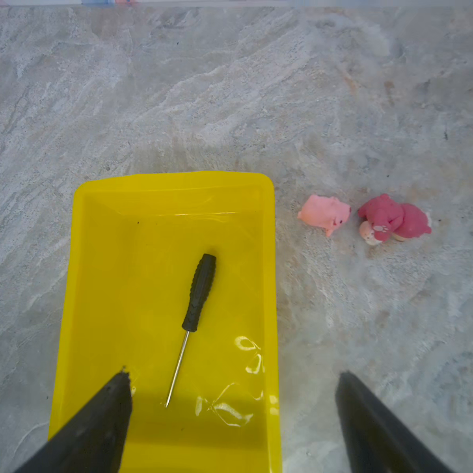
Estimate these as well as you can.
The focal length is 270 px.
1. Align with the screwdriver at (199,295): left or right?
left
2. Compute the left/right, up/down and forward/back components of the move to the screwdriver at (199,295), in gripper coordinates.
0.033 m left, then 0.081 m down, then 0.150 m forward
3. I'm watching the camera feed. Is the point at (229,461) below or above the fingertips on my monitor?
below
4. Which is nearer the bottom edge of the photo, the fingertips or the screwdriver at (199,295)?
the fingertips
